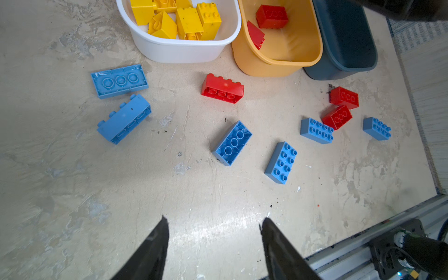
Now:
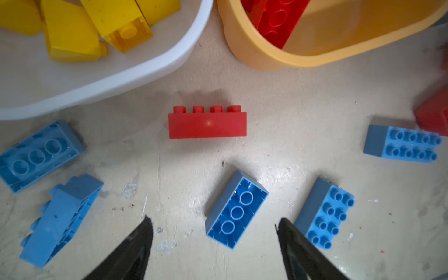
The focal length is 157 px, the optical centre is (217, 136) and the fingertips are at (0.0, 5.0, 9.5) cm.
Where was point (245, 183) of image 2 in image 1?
[240, 125]
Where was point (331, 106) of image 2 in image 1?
[282, 104]
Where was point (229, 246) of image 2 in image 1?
[228, 163]
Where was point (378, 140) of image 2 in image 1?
[305, 124]
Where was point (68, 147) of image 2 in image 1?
[140, 81]
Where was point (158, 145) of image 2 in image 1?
[190, 98]
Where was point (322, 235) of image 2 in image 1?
[281, 171]
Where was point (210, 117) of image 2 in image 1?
[226, 81]
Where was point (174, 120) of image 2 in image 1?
[208, 77]
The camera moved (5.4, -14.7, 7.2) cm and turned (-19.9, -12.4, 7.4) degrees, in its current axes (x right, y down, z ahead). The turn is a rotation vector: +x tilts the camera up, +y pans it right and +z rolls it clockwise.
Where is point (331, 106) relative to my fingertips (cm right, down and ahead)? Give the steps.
Match in image 1: (282, 104)
Lens distortion: small
Without the rotation = (282, 104) rotated by (19.9, 12.4, -7.4) degrees = (332, 16)
Disparity in y = 16 − 106 = -90 px
Pixels from centre = 16 − 136 = -120 px
Depth = (focal length × move down − pixels from centre × move ahead) ÷ disparity = (157 × (-14.7) − (-120) × 7.2) ÷ (-90) = (-2307.9 − (-864)) ÷ (-90) = -1443.9 ÷ (-90) = 16.0 cm
Right of the camera ≈ 11.7 cm
Down from the camera ≈ -2.9 cm
Offset = (right, down, depth) − fingertips = (11.7, -2.9, 16.0) − (0.0, 5.0, 9.5) = (11.7, -7.9, 6.5) cm
Between the fingers? no
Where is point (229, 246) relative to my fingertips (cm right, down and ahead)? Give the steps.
Match in image 1: (228, 163)
Lens distortion: small
Without the rotation = (228, 163) rotated by (19.9, 12.4, -7.4) degrees = (264, 104)
Disparity in y = 104 − 246 = -142 px
Pixels from centre = 104 − 136 = -32 px
Depth = (focal length × move down − pixels from centre × move ahead) ÷ disparity = (157 × (-14.7) − (-32) × 7.2) ÷ (-142) = (-2307.9 − (-230.4)) ÷ (-142) = -2077.5 ÷ (-142) = 14.6 cm
Right of the camera ≈ 1.1 cm
Down from the camera ≈ 9.6 cm
Offset = (right, down, depth) − fingertips = (1.1, 9.6, 14.6) − (0.0, 5.0, 9.5) = (1.1, 4.6, 5.1) cm
Between the fingers? no
